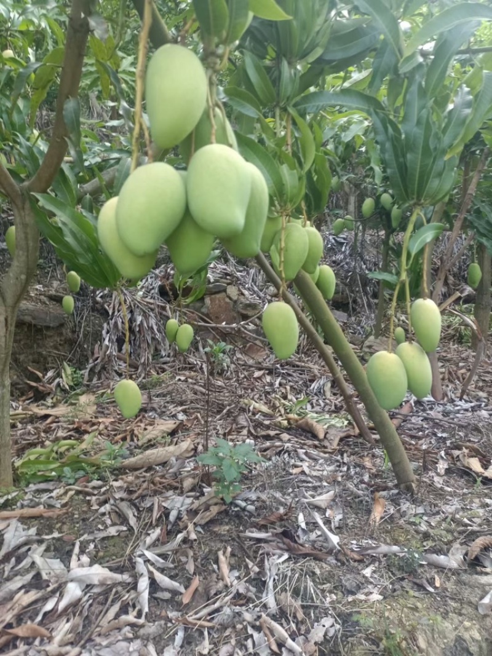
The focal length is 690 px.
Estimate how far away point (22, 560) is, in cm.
172.4
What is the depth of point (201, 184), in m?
0.849
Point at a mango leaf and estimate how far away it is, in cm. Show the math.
Position in the image: (337, 100)
Edges: (295, 101), (382, 104)
Size in pixels = √((382 - 295)² + (104 - 101)²) = 87 px
True size ≈ 16.7 cm
Depth = focal length · true size / size in pixels = 690 · 16.7 / 87 = 132.4 cm
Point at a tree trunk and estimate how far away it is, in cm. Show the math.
Position in the image: (359, 381)
Edges: (302, 271), (414, 491)
Size in pixels = √((414 - 302)² + (491 - 271)²) = 247 px
True size ≈ 67.3 cm
Depth = focal length · true size / size in pixels = 690 · 67.3 / 247 = 188.0 cm
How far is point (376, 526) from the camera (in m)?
1.885
